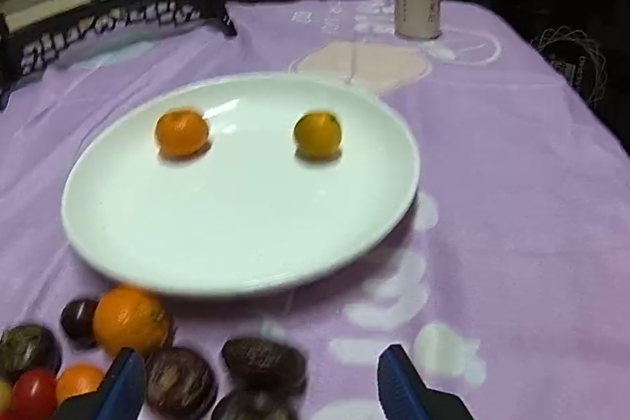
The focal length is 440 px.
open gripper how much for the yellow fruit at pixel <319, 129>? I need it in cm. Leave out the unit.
3.5

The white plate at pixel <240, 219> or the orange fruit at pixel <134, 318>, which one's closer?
orange fruit

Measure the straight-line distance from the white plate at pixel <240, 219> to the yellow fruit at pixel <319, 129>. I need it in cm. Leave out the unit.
8.9

